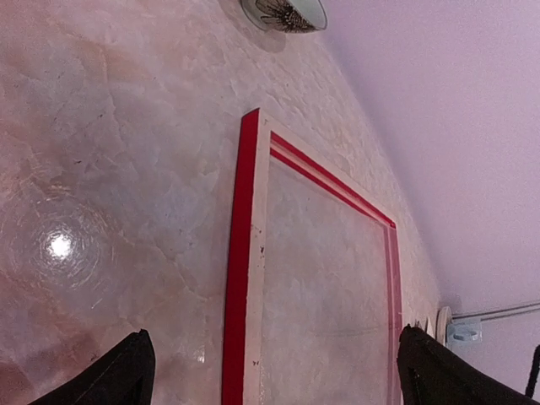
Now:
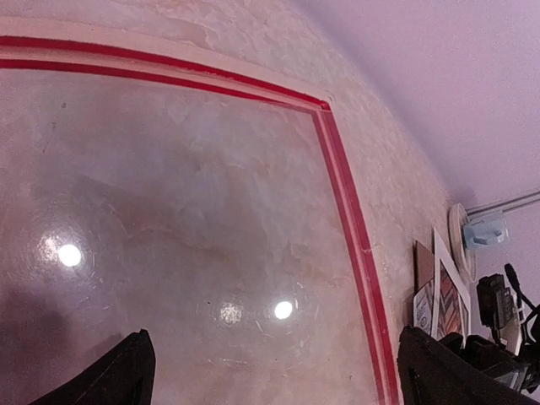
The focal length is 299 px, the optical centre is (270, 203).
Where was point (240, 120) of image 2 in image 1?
[360, 226]
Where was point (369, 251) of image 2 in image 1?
[400, 313]
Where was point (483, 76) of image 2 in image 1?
[487, 216]
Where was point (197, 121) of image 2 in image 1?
[347, 223]
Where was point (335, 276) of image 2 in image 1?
[381, 324]
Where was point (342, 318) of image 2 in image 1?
[380, 349]
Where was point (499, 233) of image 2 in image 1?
[474, 333]
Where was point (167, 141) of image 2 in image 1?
[339, 231]
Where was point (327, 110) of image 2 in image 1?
[394, 228]
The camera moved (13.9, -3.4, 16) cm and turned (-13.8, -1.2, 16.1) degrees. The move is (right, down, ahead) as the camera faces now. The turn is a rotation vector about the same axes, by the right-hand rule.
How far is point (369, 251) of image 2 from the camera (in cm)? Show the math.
Same point in image 1: (400, 313)
Lens distortion: too large to triangulate
Depth ≈ 25.1 cm
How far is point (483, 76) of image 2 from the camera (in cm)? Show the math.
Same point in image 1: (487, 216)
Lens distortion: too large to triangulate
Depth ≈ 39.0 cm
